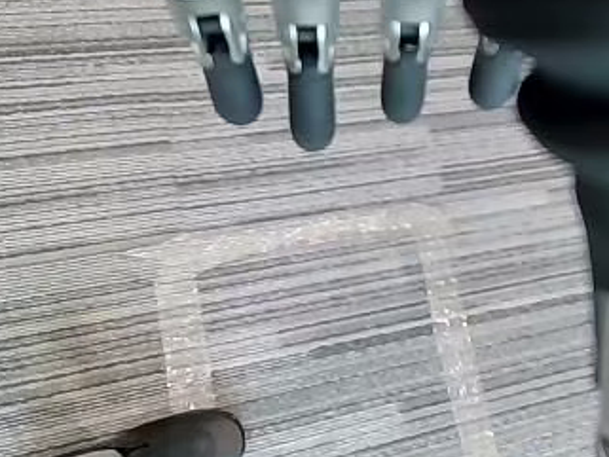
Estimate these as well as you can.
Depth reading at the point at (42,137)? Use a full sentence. The photo places the point at (42,137) at a depth of 59.1 centimetres.
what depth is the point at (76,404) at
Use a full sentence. The point at (76,404) sits 54.7 centimetres from the camera.
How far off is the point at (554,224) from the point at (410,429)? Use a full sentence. The 3D distance between the point at (410,429) and the point at (554,224) comes to 29.8 centimetres.
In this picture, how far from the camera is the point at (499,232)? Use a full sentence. The camera sees the point at (499,232) at a depth of 64.9 centimetres.
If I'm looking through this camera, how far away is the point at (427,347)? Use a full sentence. The distance from the camera to the point at (427,347) is 60.7 centimetres.
